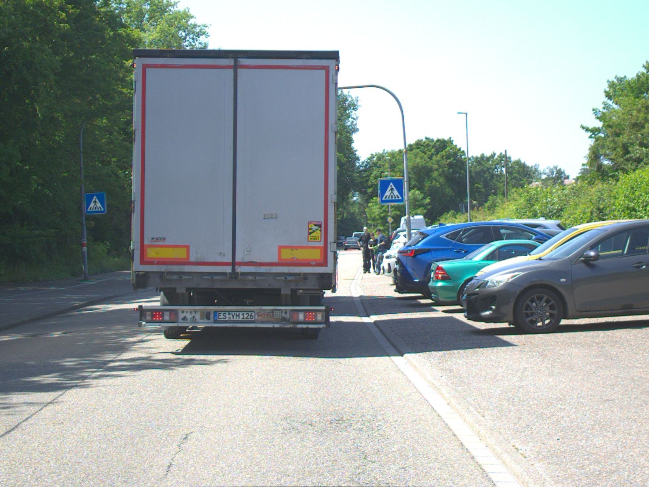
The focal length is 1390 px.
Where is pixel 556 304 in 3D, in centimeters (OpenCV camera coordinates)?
(315, 83, 1892)

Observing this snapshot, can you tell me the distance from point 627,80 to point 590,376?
2116 inches

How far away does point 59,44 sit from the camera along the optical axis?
41.8 m

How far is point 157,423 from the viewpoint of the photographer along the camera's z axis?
37.9 feet

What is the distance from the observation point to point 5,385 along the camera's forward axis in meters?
15.2

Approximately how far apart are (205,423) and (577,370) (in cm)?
499

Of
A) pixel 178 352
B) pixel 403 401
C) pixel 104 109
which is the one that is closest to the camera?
pixel 403 401

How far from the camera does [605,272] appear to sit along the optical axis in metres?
18.9

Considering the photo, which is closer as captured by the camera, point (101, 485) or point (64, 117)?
point (101, 485)

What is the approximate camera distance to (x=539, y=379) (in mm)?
14138

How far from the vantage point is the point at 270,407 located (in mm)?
12609

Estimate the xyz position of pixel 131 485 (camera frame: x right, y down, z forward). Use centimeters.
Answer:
(-120, 149, 864)

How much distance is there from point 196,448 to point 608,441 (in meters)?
2.95

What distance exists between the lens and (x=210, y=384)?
1445 centimetres

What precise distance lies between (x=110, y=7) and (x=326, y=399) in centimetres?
3624

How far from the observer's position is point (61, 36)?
4176 centimetres

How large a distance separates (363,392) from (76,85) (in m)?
33.7

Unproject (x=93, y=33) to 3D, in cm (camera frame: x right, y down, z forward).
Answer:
(-769, -691, 4606)

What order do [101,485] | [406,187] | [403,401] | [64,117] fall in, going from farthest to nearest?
[64,117] > [406,187] > [403,401] > [101,485]

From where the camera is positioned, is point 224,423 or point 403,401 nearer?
point 224,423

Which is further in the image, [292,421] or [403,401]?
[403,401]

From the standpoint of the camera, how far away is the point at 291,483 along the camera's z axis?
8.55m

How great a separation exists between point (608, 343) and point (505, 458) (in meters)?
9.33
